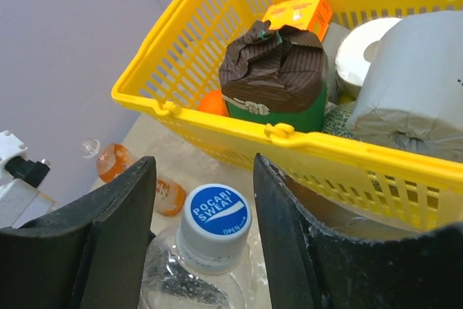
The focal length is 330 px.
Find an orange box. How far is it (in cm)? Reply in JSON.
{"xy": [310, 12], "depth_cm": 47.8}
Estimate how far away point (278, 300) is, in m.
0.10
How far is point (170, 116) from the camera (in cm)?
37.9
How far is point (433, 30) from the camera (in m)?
0.28
